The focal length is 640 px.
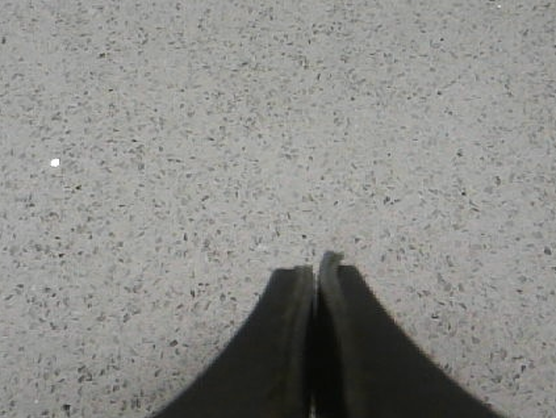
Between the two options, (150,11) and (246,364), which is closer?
(246,364)

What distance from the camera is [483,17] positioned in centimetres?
31.3

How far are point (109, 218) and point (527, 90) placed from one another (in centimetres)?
19.7

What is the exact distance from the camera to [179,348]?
25.1 cm

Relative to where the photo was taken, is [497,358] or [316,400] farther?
[497,358]

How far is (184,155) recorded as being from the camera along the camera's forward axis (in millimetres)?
286

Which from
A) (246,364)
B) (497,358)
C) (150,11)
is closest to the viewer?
(246,364)

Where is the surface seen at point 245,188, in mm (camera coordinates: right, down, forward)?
(-14, -9, 278)

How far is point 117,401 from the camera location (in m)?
0.24

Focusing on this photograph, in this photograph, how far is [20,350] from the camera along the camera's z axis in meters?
0.25

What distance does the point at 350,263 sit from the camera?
0.26 m

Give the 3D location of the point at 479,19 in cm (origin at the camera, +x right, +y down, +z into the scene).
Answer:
(10.1, -9.5, 31.3)

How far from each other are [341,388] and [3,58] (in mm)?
282

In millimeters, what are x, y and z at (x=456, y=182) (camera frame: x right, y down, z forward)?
(78, -12, 276)

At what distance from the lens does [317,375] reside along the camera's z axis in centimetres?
10.8

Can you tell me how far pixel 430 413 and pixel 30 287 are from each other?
0.22 meters

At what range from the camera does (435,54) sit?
30.5 centimetres

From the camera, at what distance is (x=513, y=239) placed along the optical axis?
0.27 metres

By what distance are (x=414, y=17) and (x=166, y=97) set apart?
0.13 m

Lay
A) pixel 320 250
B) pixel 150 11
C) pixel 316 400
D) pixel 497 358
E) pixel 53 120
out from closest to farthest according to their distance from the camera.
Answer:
1. pixel 316 400
2. pixel 497 358
3. pixel 320 250
4. pixel 53 120
5. pixel 150 11

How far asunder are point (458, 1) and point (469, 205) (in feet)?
0.37

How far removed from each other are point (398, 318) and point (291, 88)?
0.12 metres

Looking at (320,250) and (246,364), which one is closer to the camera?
(246,364)
